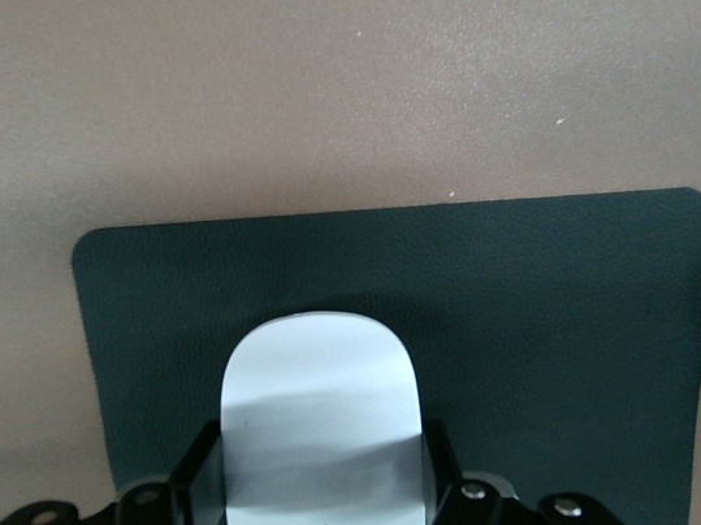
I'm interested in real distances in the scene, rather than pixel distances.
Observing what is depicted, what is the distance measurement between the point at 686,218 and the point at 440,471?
0.388 feet

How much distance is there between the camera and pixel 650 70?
15.4 centimetres

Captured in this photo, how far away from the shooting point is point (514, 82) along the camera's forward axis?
0.154 metres

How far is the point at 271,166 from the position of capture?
0.158m

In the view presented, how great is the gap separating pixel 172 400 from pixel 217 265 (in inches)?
2.01

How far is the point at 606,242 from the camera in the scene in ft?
0.545

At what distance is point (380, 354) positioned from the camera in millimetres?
151

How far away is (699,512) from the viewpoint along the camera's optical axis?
0.626ft

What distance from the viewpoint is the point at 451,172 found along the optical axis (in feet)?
0.525

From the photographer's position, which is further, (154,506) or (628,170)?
(628,170)

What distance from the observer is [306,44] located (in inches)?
5.93

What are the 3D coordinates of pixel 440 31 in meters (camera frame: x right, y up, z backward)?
(0.027, 0.070, -0.151)

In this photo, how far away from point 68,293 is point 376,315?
0.333 ft

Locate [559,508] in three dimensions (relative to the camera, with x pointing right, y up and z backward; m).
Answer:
(0.043, -0.051, -0.104)

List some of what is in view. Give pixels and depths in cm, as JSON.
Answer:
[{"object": "mouse", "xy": [319, 437], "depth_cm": 15.1}]

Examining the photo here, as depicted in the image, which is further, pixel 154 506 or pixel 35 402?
pixel 35 402

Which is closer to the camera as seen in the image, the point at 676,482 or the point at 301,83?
the point at 301,83

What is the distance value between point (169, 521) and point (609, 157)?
0.523ft
